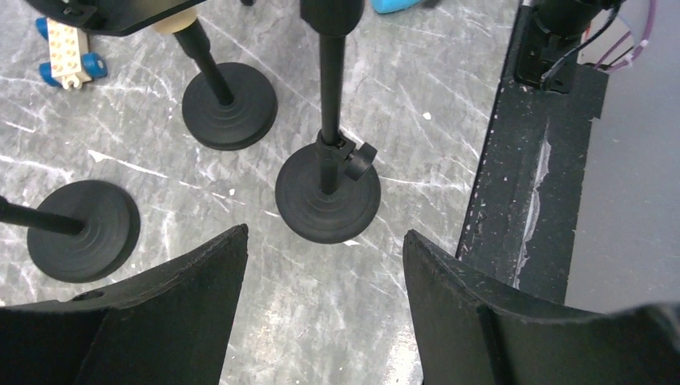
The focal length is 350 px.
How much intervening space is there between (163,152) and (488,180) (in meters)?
0.376

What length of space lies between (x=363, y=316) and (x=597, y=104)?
1.248 feet

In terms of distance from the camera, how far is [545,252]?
0.372 metres

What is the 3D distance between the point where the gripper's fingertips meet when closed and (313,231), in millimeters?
216

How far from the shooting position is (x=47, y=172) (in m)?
0.389

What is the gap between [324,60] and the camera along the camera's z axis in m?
0.156

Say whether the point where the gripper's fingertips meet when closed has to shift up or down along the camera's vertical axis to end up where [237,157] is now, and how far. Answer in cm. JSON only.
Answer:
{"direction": "up", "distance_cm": 6.0}

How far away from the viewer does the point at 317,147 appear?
9.96 inches

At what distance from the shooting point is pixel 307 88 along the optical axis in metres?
0.422

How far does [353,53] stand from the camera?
43.5 cm

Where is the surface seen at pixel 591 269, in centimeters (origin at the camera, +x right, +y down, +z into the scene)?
(27.2, 8.1, 36.9)

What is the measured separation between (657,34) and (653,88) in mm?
83

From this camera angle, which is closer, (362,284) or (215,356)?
(215,356)

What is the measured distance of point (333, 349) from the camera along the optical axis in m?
0.348

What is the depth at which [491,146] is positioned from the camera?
0.406 m

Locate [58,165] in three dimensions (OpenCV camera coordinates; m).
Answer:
(-0.321, -0.033, 0.391)

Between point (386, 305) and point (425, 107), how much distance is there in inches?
9.23

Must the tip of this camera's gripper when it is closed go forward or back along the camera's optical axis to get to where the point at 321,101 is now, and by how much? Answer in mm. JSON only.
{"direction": "forward", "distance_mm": 46}

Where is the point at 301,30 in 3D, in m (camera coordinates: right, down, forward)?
(-0.048, -0.211, 0.443)

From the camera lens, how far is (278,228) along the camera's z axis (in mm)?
378

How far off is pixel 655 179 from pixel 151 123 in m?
0.592

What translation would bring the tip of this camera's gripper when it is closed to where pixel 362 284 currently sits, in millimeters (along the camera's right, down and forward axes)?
(31, 77, 216)

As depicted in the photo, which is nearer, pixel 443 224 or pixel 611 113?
pixel 443 224

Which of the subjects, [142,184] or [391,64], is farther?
[391,64]

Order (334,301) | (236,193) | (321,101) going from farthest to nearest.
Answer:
1. (236,193)
2. (334,301)
3. (321,101)

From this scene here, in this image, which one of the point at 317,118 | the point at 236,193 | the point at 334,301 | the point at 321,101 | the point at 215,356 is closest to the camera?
the point at 215,356

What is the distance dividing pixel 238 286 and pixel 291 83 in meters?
0.335
